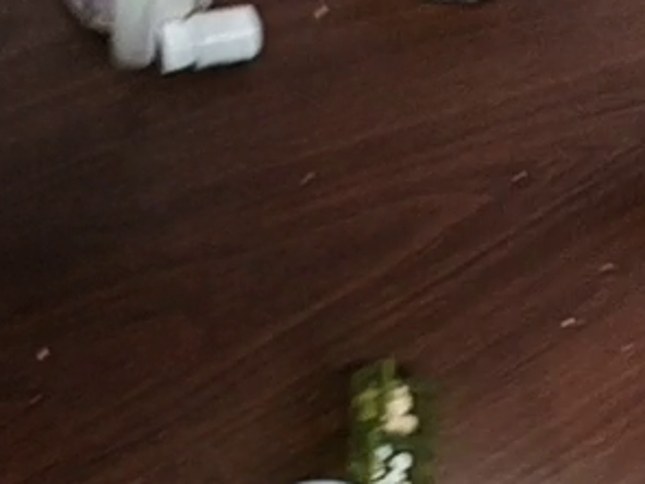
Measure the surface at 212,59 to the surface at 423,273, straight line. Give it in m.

0.158

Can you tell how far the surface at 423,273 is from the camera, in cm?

38.5

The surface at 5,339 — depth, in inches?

12.4

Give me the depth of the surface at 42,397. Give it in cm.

31.1

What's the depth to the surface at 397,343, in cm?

36.7

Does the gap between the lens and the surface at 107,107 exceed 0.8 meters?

No.

